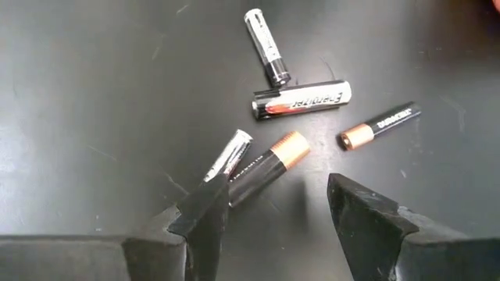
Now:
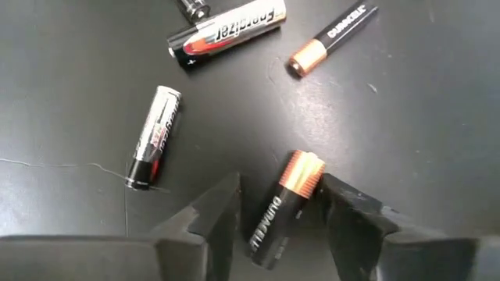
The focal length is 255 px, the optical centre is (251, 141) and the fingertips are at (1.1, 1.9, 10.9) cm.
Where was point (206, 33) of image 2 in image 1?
[286, 100]
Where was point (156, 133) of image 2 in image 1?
[227, 166]
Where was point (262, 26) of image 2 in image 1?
[329, 104]
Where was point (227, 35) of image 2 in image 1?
[301, 105]
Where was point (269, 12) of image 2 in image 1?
[337, 96]
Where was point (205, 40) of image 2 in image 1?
[284, 105]
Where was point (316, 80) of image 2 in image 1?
[359, 155]
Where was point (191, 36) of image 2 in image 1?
[274, 98]
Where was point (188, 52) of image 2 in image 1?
[268, 111]
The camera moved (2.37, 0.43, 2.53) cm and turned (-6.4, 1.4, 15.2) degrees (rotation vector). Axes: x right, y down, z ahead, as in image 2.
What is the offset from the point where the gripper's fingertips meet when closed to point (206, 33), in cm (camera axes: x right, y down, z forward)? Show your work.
Same point in image 1: (286, 100)
Lens distortion: small
Without the rotation = (286, 100) rotated by (6.4, -1.4, -15.2) degrees = (265, 63)
Disparity in x = 265 - 206 = 59 px
Pixels from centre = 265 - 251 = 14 px
Depth = (focal length * move right - pixels from centre * move ahead) / disparity = (255 * 2.37 - 14 * 2.53) / 59 = (604.35 - 35.42) / 59 = 568.93 / 59 = 9.6 cm
Right of the camera = (x - centre x) * depth / focal length = (206 - 251) * 9.6 / 255 = -1.7 cm
Down from the camera = (y - centre y) * depth / focal length = (33 - 141) * 9.6 / 255 = -4.1 cm
Offset = (right, down, depth) - fingertips = (-1.7, -4.1, 9.6) - (1.1, 1.9, 10.9) = (-2.8, -6.0, -1.3) cm
Between the fingers? no
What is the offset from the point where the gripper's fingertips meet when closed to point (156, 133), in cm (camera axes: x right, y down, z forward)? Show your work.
Same point in image 1: (227, 166)
Lens distortion: small
Without the rotation = (227, 166) rotated by (6.4, -1.4, -15.2) degrees = (225, 144)
Disparity in x = 225 - 156 = 69 px
Pixels from centre = 225 - 251 = -26 px
Depth = (focal length * move right - pixels from centre * move ahead) / disparity = (255 * 2.37 - (-26) * 2.53) / 69 = (604.35 - (-65.78)) / 69 = 670.13 / 69 = 9.7 cm
Right of the camera = (x - centre x) * depth / focal length = (156 - 251) * 9.7 / 255 = -3.6 cm
Down from the camera = (y - centre y) * depth / focal length = (133 - 141) * 9.7 / 255 = -0.3 cm
Offset = (right, down, depth) - fingertips = (-3.6, -0.3, 9.7) - (1.1, 1.9, 10.9) = (-4.7, -2.2, -1.2) cm
Between the fingers? no
